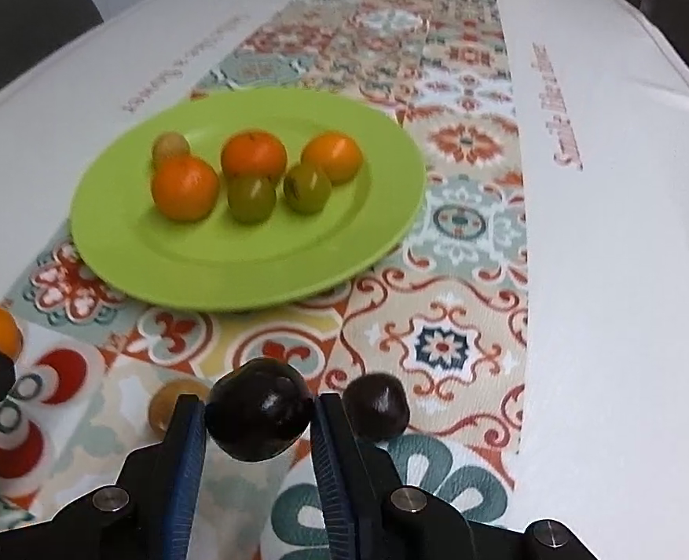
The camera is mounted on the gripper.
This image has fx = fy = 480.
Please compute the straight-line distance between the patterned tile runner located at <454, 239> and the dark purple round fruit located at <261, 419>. The distance is about 19.1 centimeters.
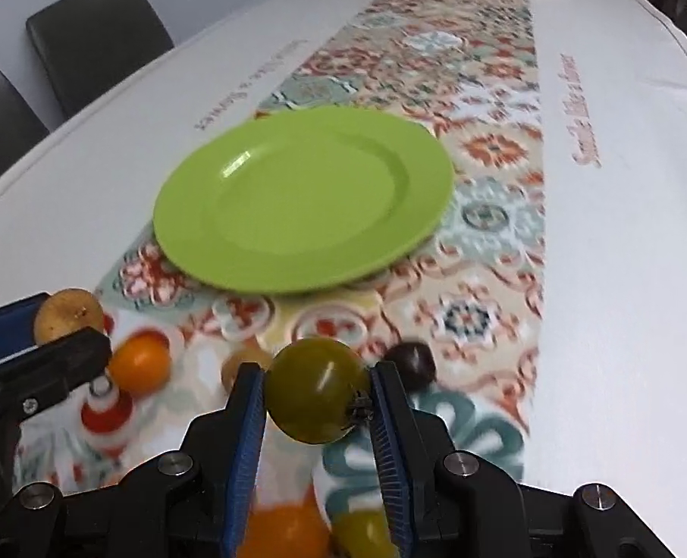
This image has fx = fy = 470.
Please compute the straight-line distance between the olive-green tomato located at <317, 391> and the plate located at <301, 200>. The distance is about 24.3 centimeters.
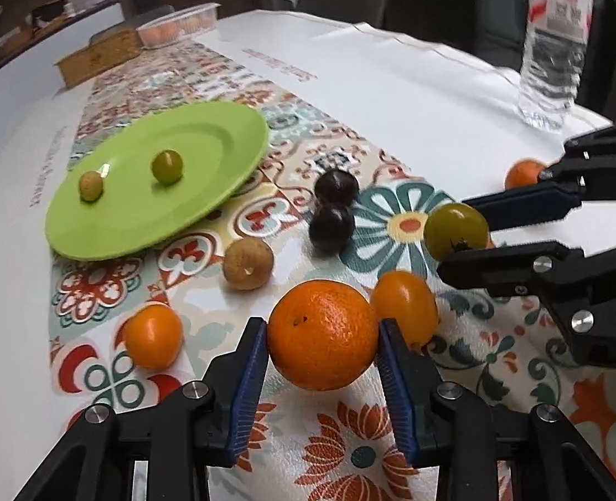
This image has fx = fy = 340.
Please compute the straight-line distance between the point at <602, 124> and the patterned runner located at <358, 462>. The distance is about 43.4 centimeters.
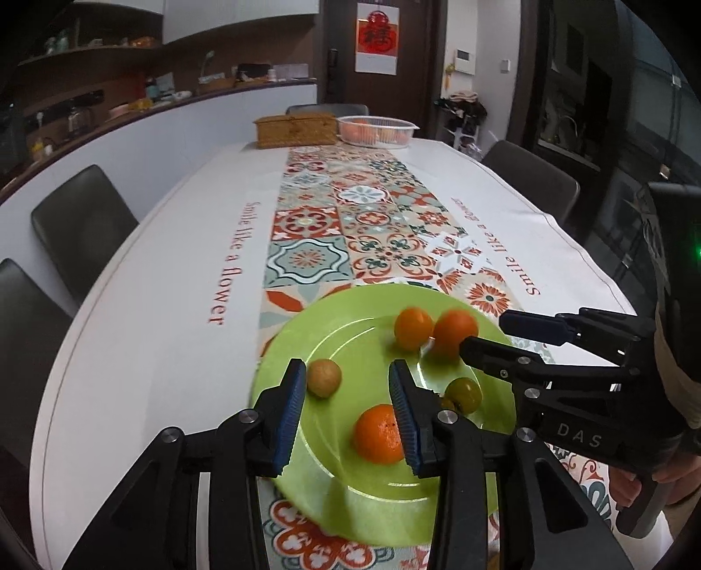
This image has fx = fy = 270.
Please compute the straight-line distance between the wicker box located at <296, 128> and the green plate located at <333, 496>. The distance is about 87.2 centimeters.
